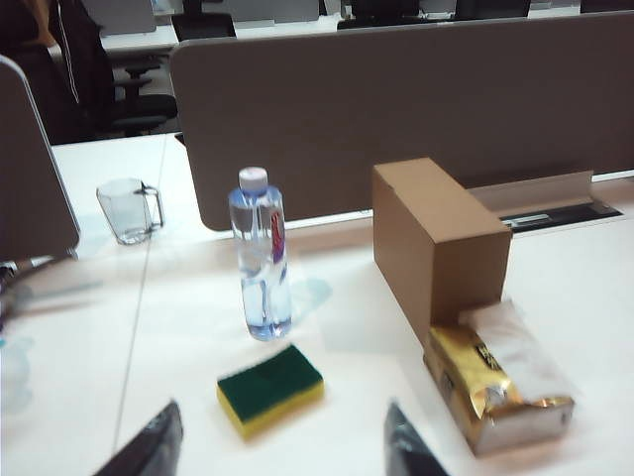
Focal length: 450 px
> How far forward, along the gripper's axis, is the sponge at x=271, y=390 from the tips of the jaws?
About 29.3 cm, forward only.
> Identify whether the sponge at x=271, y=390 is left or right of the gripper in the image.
I'm going with left.
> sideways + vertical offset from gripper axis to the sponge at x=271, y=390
Shift 5.3 cm left and 31.1 cm down.
